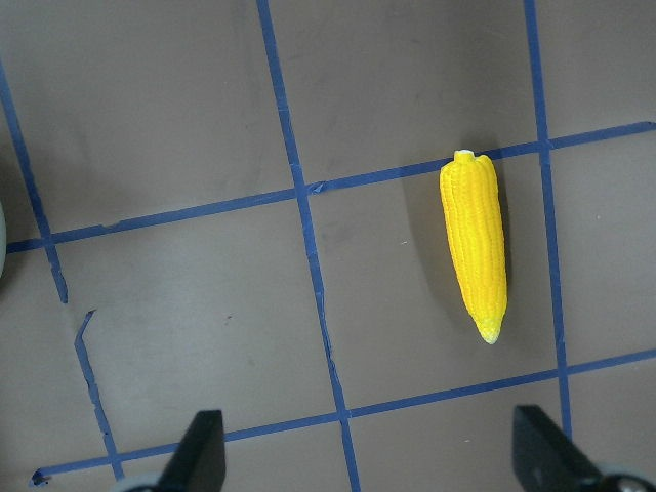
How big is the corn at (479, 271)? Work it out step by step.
True span ≈ 18.8 cm
Endpoints: (464, 151), (488, 342)
Span in the image = √((488 - 464)² + (342 - 151)²) = 193 px
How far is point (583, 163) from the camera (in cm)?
46.6
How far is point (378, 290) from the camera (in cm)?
48.3
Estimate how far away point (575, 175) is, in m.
0.468
